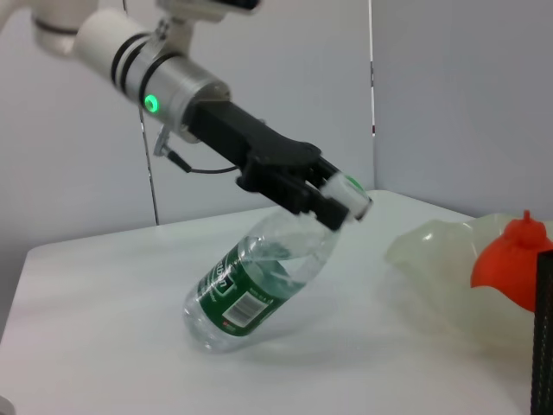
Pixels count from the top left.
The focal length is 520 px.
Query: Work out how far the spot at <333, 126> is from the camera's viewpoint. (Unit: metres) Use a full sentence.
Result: Looking through the camera, the spot at <333, 126> is about 0.916 metres away.
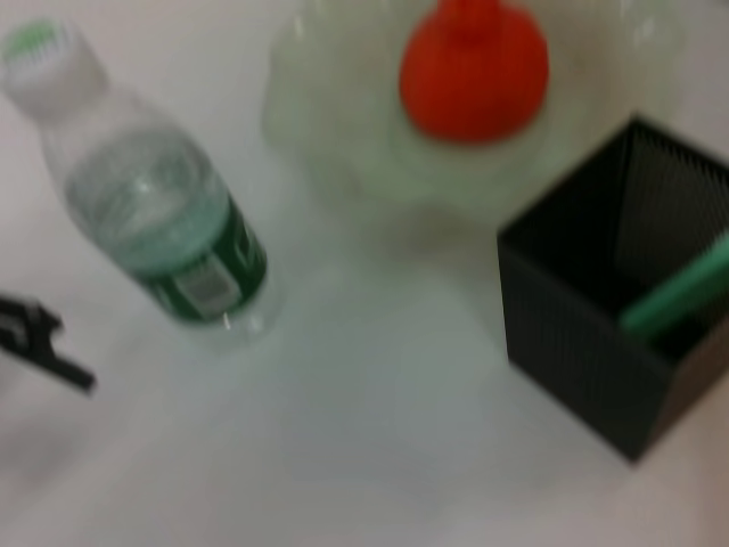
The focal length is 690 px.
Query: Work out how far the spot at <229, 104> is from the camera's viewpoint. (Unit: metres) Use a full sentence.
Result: Looking through the camera, the spot at <229, 104> is about 0.476 metres away.
